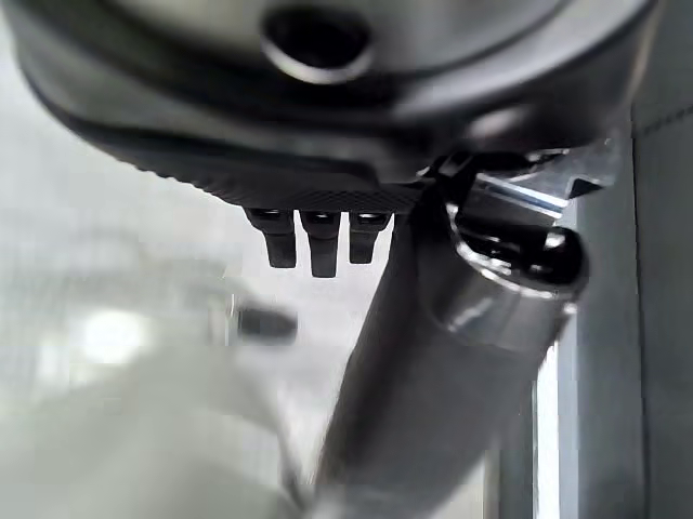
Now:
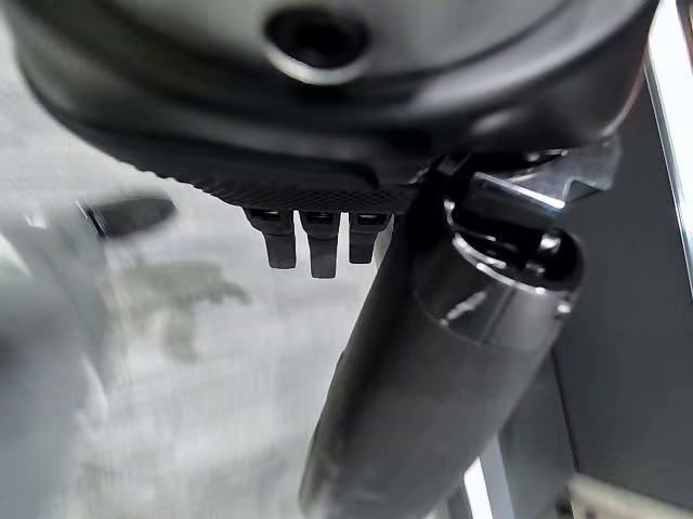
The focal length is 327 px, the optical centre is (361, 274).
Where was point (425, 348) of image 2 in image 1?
on the gripper
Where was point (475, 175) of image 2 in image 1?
on the gripper
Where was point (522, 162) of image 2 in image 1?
on the gripper
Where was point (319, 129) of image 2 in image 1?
on the gripper
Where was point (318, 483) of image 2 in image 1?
on the gripper
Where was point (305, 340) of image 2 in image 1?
hidden
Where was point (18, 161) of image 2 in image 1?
hidden
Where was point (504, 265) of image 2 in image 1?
on the gripper
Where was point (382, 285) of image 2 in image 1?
on the gripper
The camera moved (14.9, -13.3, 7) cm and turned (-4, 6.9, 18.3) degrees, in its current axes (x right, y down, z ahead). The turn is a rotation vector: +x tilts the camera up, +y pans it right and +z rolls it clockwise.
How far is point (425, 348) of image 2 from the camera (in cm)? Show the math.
In image 1: it moves with the camera, so can't triangulate
Depth by eye ≈ 7.2 cm
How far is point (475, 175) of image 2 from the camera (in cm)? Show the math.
In image 1: it moves with the camera, so can't triangulate
Depth by eye ≈ 6.5 cm
